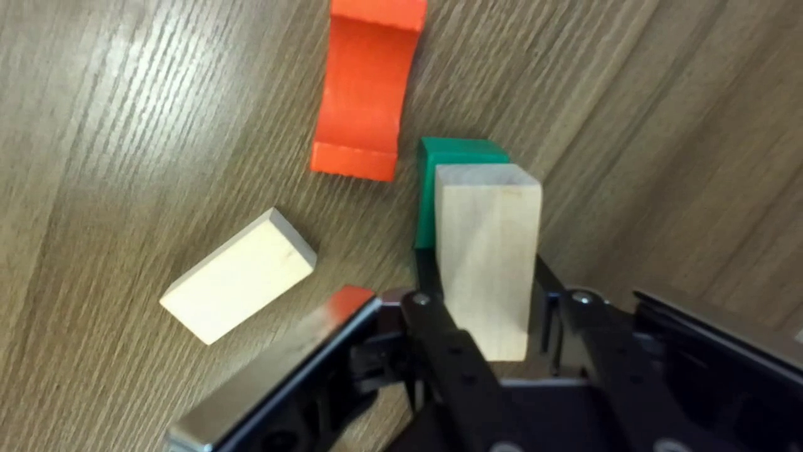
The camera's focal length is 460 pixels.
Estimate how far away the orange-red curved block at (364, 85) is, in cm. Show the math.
Physical size ≈ 3.0 cm
Endpoints: (324, 80), (406, 91)
Size in the image = √((406 − 324)² + (91 − 80)²) = 83 px
Depth = focal length × physical size / size in the image = 460 × 3.0 / 83 = 16.6 cm
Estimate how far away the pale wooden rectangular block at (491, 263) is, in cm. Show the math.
Physical size ≈ 3.1 cm
Endpoints: (438, 263), (534, 263)
Size in the image = 534 − 438 = 96 px
Depth = focal length × physical size / size in the image = 460 × 3.1 / 96 = 14.9 cm
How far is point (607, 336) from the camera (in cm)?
10.2
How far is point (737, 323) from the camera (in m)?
0.111
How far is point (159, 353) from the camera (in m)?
0.217
